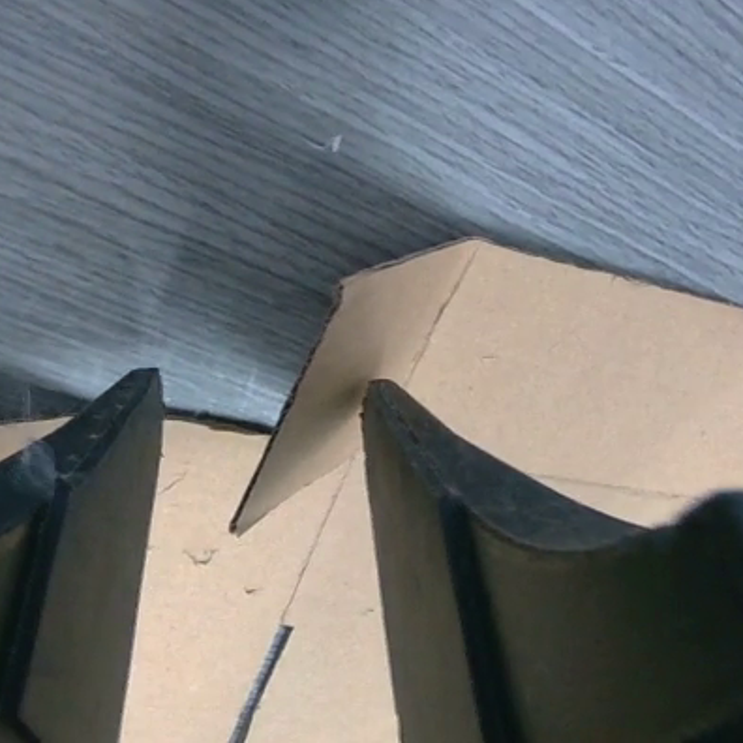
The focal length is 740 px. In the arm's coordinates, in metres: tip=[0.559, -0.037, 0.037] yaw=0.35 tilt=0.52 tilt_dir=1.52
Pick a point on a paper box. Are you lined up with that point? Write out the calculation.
Paper box: at (642, 396)
Spot straight below the gripper: (237, 341)
Offset right in the image ~ 0.111 m
Offset up in the image ~ -0.027 m
Image right, in the arm's axes = (cos(yaw), sin(yaw)) = (cos(0.35), sin(0.35)) = (0.939, 0.343)
Image up, in the arm's axes = (-sin(yaw), cos(yaw)) = (-0.343, 0.939)
Move = offset right * image right + offset up * image up = 0.111 * (0.939, 0.343) + (-0.027) * (-0.343, 0.939) = (0.113, 0.013) m
New position = tip + move = (0.559, -0.037) + (0.113, 0.013) = (0.672, -0.024) m
Length of the move = sqrt(0.113**2 + 0.013**2) = 0.114 m
Lined up (within 0.02 m)? 0.114 >= 0.02, so no
